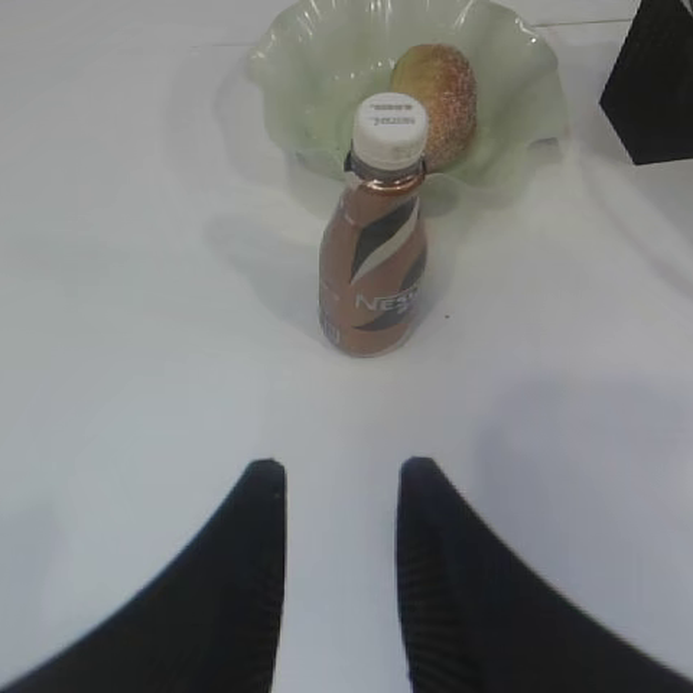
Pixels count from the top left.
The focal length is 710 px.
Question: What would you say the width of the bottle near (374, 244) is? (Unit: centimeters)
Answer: 4.6 centimeters.

